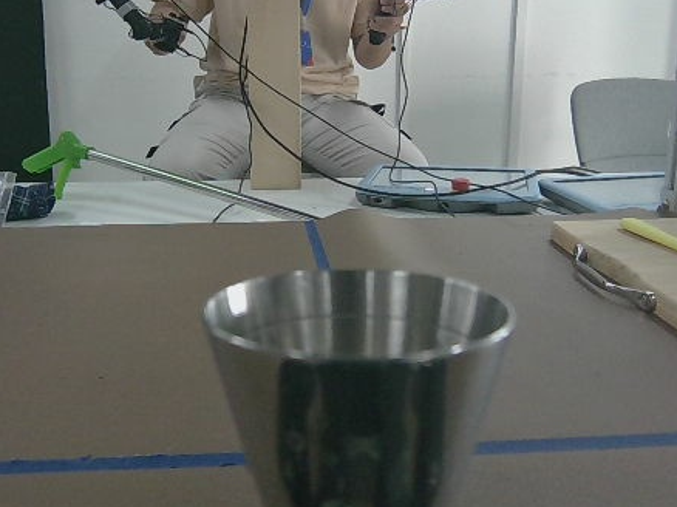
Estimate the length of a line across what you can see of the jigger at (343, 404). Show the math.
Physical size ≈ 7.5 cm
Opposite edges: (231, 404), (486, 404)
Size in pixels = 486 - 231 = 255 px
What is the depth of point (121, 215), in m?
1.15
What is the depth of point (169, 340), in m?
0.45
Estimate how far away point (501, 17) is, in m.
2.65
